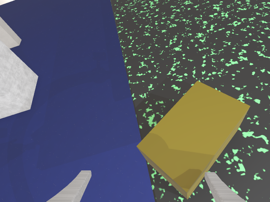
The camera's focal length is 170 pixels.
Input: How far is it, along the gripper's heading, from the fingertips to the block located at (192, 136) (centimeters)? Roughly is fine.
Output: 3 cm
Input: How far laterally do the gripper fingers have to travel to be aligned with the block located at (192, 136) (centimeters)? Roughly is fine.
Output: right by 4 cm
